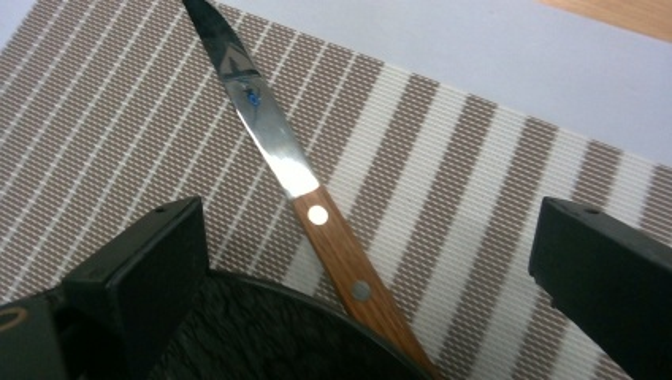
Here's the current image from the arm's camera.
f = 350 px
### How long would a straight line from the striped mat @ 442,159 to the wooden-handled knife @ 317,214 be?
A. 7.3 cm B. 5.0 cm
B.

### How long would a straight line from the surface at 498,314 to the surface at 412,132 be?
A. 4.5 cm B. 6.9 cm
B.

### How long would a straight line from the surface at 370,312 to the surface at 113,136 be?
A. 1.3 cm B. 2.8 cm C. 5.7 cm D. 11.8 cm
D.

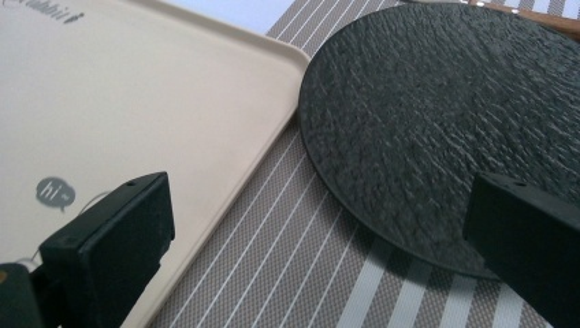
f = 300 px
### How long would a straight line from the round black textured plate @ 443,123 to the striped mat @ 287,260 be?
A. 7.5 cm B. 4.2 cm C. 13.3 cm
C.

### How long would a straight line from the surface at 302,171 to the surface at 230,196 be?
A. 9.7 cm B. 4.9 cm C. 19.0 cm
B.

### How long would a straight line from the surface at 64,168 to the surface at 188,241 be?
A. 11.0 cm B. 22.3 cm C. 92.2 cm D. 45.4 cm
A.

